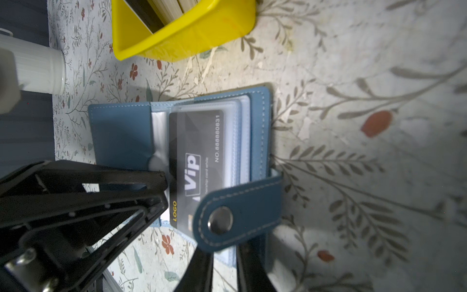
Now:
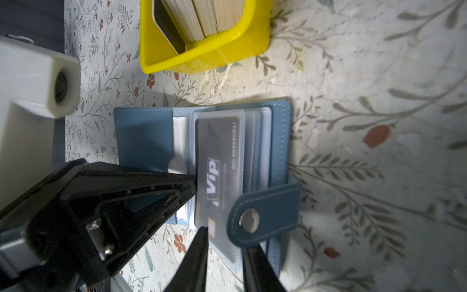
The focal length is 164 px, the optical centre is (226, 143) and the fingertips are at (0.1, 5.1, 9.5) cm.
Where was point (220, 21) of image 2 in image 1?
out of view
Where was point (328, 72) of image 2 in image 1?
[321, 51]
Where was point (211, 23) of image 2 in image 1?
[191, 2]
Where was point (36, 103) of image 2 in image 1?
out of view
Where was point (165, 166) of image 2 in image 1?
[146, 163]
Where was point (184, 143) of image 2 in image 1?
[164, 138]
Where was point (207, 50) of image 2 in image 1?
[180, 26]
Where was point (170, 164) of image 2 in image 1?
[151, 161]
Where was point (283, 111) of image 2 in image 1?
[262, 98]
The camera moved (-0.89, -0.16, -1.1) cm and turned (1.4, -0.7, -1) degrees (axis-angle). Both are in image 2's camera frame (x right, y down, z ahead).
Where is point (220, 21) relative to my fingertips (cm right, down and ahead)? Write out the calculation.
In image 1: out of view, so can't triangulate
Depth by eye ≈ 11.2 cm
Right of the camera ≈ -0.4 cm
Down from the camera ≈ -7.8 cm
Offset = (right, down, depth) - fingertips = (-0.4, -7.8, 11.2) - (0.1, 5.1, 9.5) = (-0.5, -12.9, 1.7) cm
Between the fingers? no
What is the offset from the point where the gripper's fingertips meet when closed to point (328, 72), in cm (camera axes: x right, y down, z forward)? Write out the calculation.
In image 1: (321, 51)
Lens distortion: small
Without the rotation = (321, 51) rotated by (-1.4, 0.7, 1) degrees = (324, 57)
Parallax in y = 57 - 72 = -15 px
Pixels from centre = 57 - 143 = -86 px
Depth = (focal length · move down - pixels from centre · move ahead) / parallax = (164 · (-0.16) - (-86) · (-1.1)) / (-15) = (-26.24 - 94.6) / (-15) = -120.84 / (-15) = 8.1 cm
Right of the camera ≈ 5.1 cm
Down from the camera ≈ -3.3 cm
Offset = (right, down, depth) - fingertips = (5.1, -3.3, 8.1) - (0.1, 5.1, 9.5) = (5.0, -8.4, -1.4) cm
Between the fingers? no
